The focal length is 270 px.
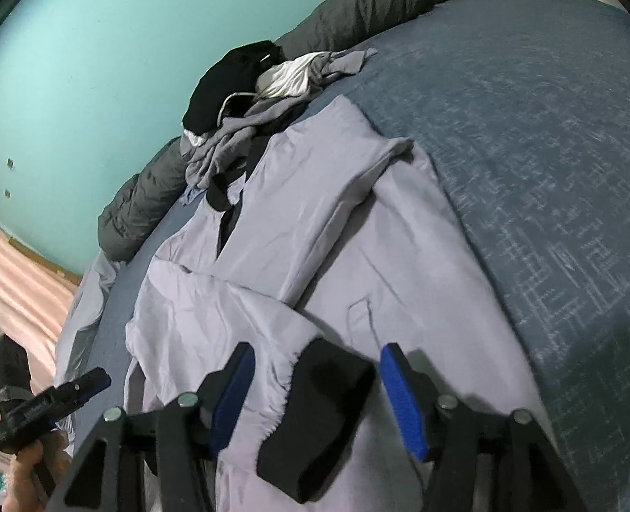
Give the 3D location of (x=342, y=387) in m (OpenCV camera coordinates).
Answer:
(0.014, 0.065, 0.122)

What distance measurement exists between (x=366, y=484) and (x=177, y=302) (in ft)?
1.127

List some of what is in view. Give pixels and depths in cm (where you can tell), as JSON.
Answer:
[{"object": "black cuff", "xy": [318, 422], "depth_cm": 11.8}, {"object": "teal wall", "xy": [76, 67]}, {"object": "pink curtain", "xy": [5, 277]}]

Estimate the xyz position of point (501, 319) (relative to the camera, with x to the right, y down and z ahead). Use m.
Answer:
(0.082, 0.026, 0.096)

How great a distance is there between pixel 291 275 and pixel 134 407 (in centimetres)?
34.0

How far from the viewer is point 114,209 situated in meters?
0.972

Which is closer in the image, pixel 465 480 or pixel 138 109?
pixel 465 480

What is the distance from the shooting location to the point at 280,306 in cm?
19.0

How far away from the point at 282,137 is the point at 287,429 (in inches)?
16.53

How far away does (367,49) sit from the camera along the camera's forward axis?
1.739 ft

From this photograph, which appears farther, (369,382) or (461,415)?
(369,382)

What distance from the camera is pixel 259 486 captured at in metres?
0.126

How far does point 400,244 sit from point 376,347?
0.067 m

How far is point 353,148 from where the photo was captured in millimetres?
238

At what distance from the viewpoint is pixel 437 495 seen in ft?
0.118

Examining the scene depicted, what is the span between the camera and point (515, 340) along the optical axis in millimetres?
88

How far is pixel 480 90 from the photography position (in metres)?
0.221

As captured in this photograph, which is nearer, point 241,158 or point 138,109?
point 241,158
